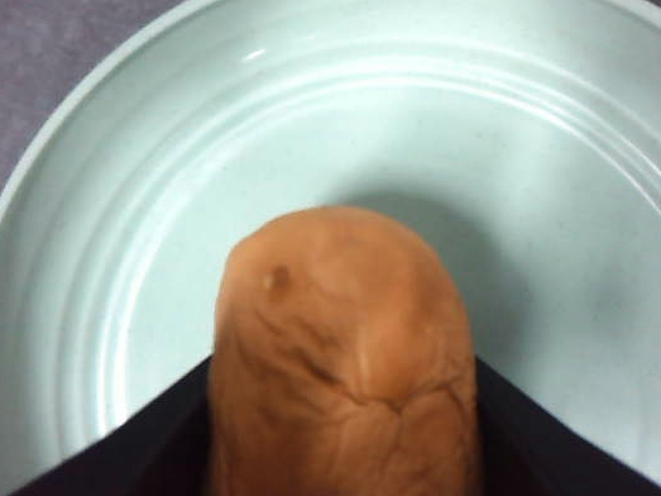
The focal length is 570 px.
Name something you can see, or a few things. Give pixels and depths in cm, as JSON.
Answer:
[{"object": "potato", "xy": [348, 346], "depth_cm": 8.3}, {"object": "green plate", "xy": [530, 119], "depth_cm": 12.8}]

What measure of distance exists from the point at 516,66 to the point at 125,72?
3.57 inches

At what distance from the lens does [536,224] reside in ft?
0.422

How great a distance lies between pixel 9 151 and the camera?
0.169 metres

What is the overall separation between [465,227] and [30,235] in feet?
0.349

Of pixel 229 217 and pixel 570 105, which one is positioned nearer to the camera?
pixel 570 105

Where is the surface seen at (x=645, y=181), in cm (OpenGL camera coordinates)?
(6.7, 1.4, -12.2)

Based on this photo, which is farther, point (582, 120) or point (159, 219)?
point (159, 219)

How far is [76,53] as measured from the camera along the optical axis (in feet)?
0.543

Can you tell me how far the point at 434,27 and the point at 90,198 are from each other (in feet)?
0.306

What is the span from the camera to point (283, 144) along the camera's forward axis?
0.464ft

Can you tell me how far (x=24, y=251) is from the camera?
0.144 m

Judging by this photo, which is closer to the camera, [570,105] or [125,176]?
[570,105]

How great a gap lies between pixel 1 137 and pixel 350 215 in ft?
0.414

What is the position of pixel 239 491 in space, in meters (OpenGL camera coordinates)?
(-0.013, -0.035, -0.084)

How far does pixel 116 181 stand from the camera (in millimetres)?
145

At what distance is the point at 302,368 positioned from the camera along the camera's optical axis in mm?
84

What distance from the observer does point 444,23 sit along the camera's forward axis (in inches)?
4.94
